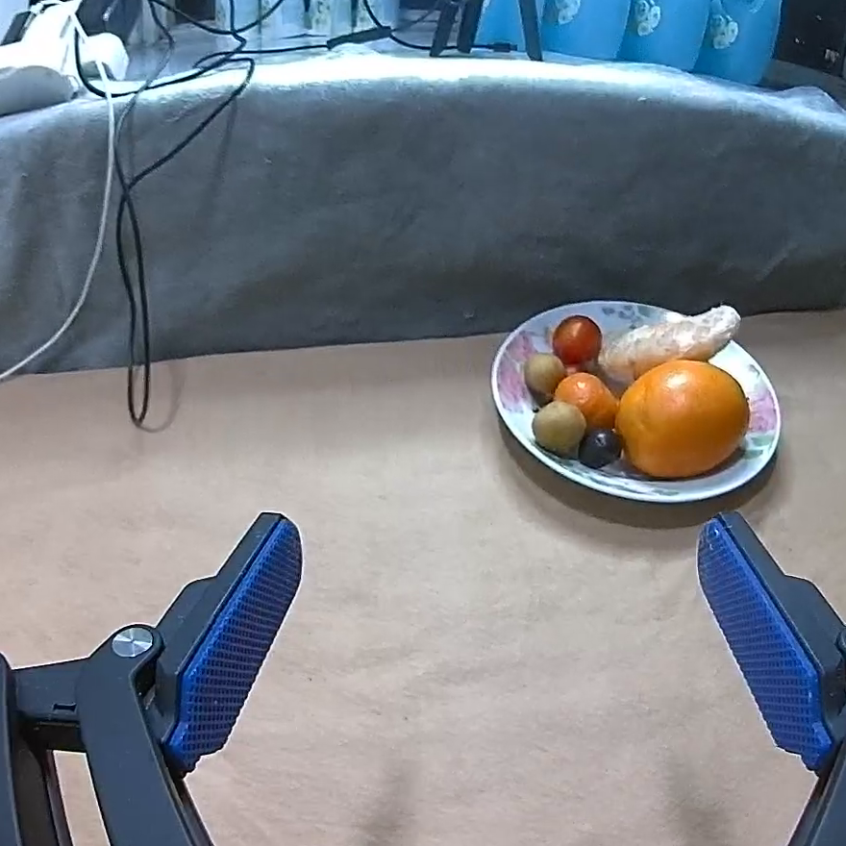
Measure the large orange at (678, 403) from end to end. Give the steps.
True span ~ 6.2 cm
Edge pixels: (665, 363), (701, 473)
Span in the image = sqrt((701 - 665)**2 + (473 - 363)**2) = 116 px
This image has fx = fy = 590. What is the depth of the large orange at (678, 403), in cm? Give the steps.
Distance = focal length * true span / span in the image = 590 * 6.2 / 116 = 31.5 cm
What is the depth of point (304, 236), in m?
0.354
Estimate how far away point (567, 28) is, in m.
0.561
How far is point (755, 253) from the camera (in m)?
0.445
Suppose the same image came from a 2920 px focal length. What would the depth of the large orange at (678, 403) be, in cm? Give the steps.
Distance = focal length * true span / span in the image = 2920 * 6.2 / 116 = 156.1 cm
